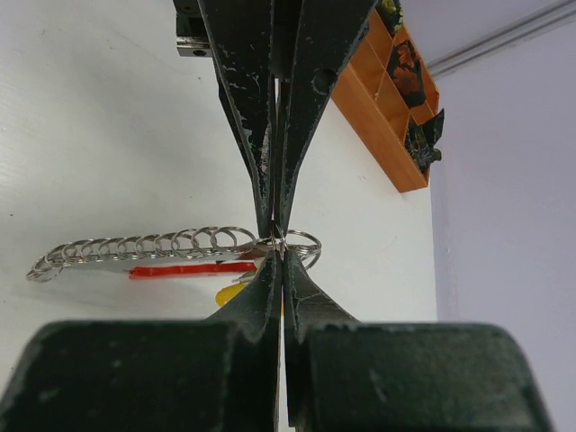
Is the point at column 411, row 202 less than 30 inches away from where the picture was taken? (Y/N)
Y.

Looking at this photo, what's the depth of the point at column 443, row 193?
27.6 inches.

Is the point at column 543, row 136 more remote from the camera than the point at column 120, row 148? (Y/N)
Y.

